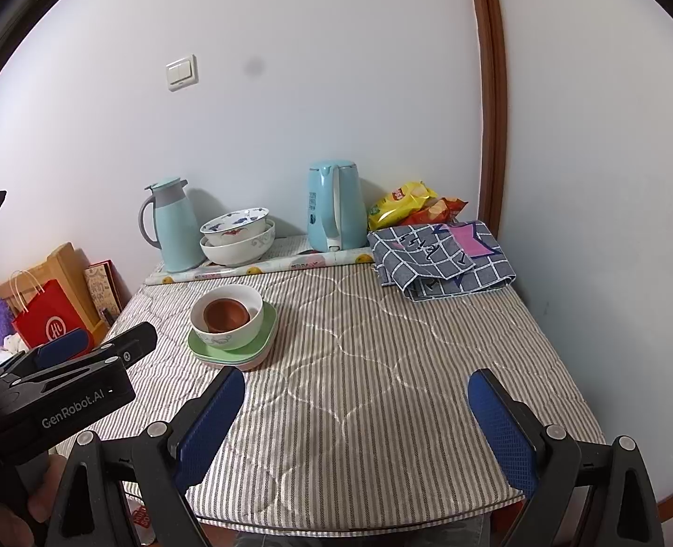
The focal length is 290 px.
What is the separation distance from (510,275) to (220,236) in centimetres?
61.6

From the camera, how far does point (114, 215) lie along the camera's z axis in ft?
2.43

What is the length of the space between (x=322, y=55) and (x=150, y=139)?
0.52 metres

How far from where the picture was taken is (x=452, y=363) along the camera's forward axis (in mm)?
380

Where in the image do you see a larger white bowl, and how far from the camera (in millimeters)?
(239, 251), 623 millimeters

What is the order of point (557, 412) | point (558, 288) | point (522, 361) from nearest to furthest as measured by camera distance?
point (557, 412) < point (522, 361) < point (558, 288)

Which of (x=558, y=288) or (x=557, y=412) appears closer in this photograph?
(x=557, y=412)

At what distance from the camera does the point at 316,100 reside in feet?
2.05

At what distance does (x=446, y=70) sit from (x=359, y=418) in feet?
2.61

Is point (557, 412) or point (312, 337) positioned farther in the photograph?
point (312, 337)

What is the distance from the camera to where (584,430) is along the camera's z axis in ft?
0.77

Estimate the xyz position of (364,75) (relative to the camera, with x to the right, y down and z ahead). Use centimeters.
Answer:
(6.0, -49.2, 59.2)

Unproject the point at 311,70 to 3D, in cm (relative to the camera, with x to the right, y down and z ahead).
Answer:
(-7.0, -50.2, 58.2)

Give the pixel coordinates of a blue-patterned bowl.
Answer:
[234, 221]

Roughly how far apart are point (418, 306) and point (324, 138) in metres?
0.48

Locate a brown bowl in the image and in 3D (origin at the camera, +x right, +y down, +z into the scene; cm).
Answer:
[227,315], at (-17.5, 6.5, 43.5)

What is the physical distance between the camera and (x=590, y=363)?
371mm

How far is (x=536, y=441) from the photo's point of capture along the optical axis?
59 mm

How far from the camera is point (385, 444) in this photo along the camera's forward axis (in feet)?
0.96

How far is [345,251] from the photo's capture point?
2.060 ft
